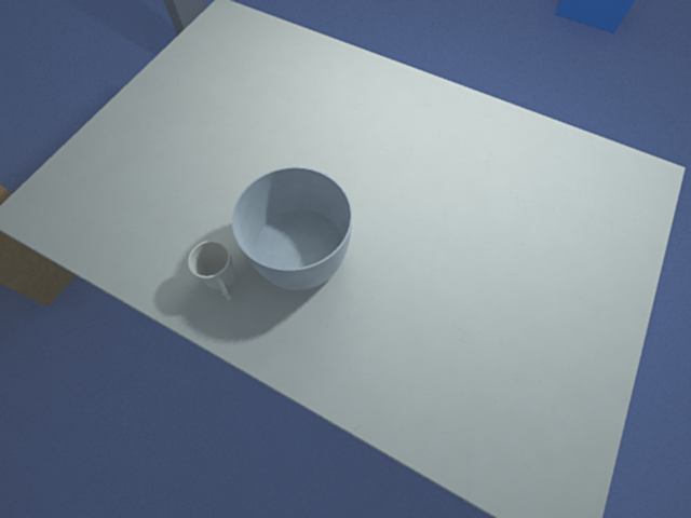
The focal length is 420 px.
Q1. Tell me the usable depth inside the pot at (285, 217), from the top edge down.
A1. 0.145 m.

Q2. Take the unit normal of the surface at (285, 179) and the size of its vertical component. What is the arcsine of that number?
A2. 3°.

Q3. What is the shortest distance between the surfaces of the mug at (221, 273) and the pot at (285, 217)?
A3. 0.027 m.

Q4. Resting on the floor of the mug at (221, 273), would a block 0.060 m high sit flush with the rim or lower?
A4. Yes.

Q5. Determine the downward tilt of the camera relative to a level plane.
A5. 65°.

